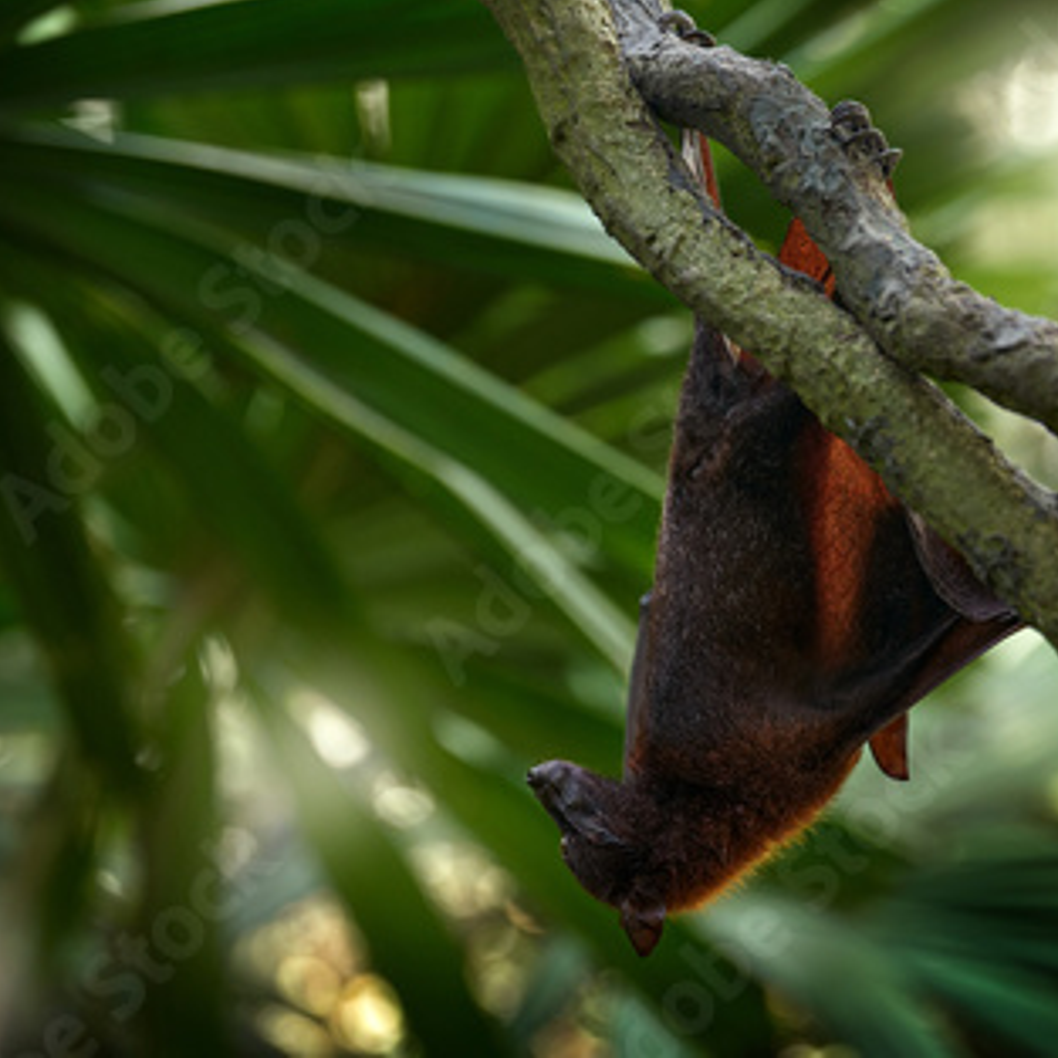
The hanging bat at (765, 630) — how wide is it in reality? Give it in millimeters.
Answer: 107 mm.
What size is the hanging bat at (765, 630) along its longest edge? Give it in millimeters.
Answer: 280 mm.
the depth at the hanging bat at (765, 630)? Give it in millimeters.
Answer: 862 mm.
